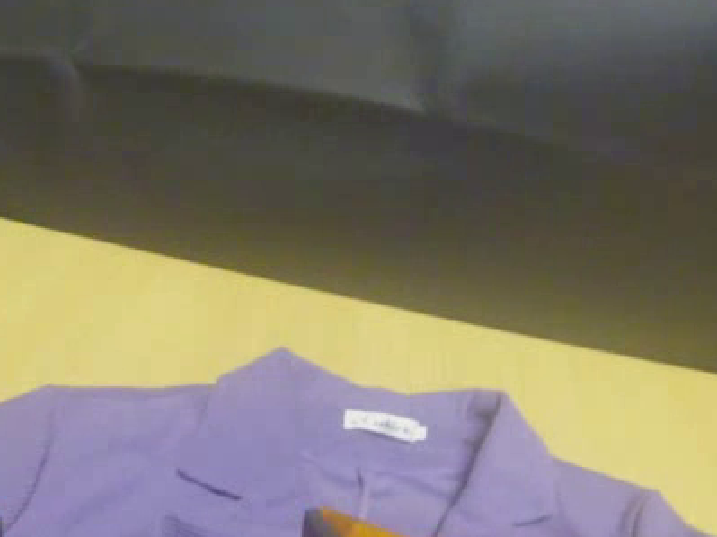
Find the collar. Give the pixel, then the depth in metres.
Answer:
[351, 449], 0.328 metres

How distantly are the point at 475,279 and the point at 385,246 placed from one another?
8.0cm

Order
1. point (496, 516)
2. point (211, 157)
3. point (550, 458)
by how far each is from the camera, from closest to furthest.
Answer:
1. point (496, 516)
2. point (550, 458)
3. point (211, 157)

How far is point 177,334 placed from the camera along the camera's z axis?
38.7 centimetres

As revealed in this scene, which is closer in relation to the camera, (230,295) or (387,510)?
(387,510)

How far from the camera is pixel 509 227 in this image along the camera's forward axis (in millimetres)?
441

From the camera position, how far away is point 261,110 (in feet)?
1.372

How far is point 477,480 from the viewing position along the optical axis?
30.7 cm

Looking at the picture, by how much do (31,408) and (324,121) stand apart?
302 mm

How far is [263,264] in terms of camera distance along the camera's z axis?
1.583 ft

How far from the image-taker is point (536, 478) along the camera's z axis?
1.021 feet

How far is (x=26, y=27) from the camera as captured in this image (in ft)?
1.324

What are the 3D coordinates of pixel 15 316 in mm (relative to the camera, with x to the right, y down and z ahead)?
(-240, 41, 355)

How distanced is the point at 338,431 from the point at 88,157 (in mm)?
336

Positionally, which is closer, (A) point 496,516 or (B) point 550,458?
(A) point 496,516

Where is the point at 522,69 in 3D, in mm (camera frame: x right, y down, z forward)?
(127, -154, 382)

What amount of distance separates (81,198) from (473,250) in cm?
34.3

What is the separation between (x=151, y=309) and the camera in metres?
0.406
